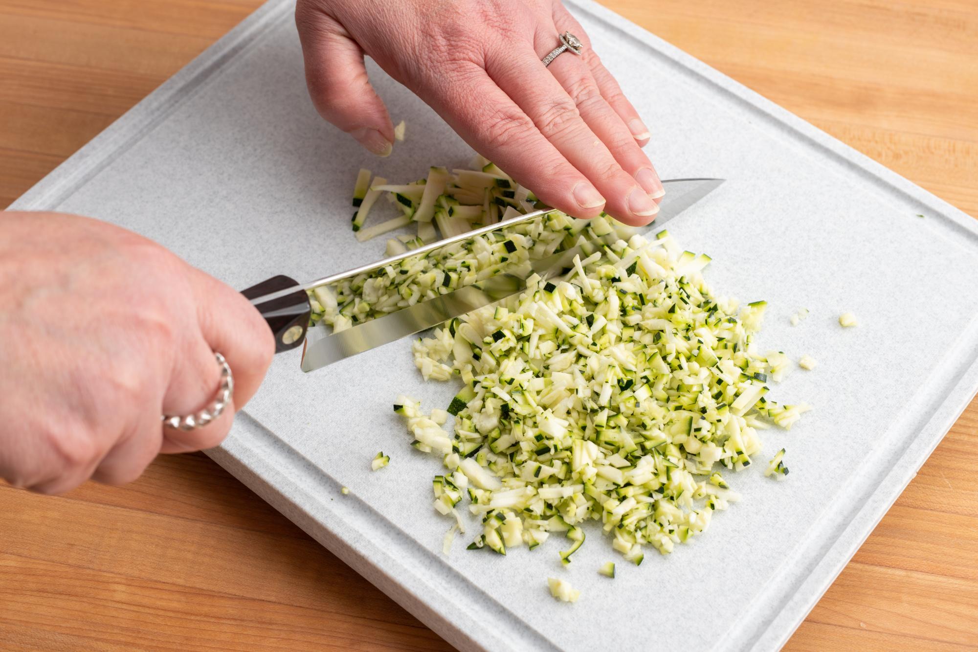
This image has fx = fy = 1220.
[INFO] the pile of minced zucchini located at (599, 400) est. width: 163 mm
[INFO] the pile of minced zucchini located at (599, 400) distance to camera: 518 mm
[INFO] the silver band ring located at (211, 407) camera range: 424 mm
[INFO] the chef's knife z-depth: 548 mm
